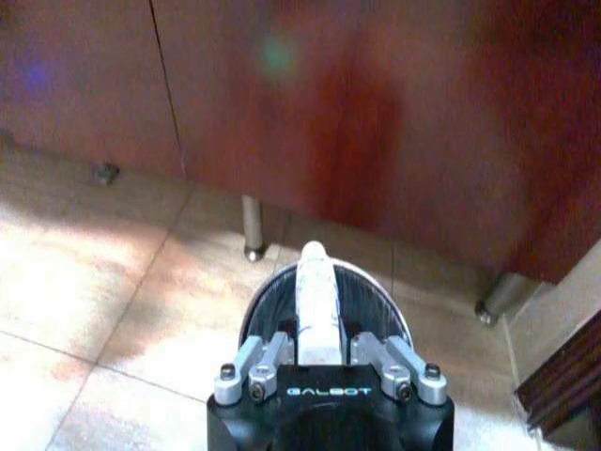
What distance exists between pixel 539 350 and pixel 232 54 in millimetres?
716

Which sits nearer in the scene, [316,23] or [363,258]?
[316,23]

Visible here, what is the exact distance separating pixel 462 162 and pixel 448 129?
5.3cm

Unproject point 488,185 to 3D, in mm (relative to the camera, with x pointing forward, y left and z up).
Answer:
(500, -304, 58)

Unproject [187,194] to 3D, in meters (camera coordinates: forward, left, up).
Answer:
(0.902, 0.343, 0.085)

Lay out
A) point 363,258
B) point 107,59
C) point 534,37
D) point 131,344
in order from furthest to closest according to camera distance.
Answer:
point 363,258, point 131,344, point 107,59, point 534,37

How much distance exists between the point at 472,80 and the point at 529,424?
20.57 inches

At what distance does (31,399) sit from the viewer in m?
0.58

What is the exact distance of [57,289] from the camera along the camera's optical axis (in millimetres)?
706

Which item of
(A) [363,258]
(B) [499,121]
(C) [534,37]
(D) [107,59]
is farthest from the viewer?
(A) [363,258]

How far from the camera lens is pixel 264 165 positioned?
584 mm

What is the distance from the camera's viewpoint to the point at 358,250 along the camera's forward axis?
834mm

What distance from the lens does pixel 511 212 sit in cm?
51.8

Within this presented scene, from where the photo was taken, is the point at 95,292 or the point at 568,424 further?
the point at 95,292

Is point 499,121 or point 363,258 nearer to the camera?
point 499,121

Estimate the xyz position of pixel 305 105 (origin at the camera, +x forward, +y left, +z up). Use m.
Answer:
(0.497, -0.003, 0.154)

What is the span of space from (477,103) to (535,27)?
0.09 metres

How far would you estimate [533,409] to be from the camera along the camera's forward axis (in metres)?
0.59

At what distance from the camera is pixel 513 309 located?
28.17 inches

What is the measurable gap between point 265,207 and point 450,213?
19.96 inches

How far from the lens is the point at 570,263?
1.800ft

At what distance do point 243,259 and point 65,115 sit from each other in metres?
0.44

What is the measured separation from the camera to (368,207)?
57.9 cm
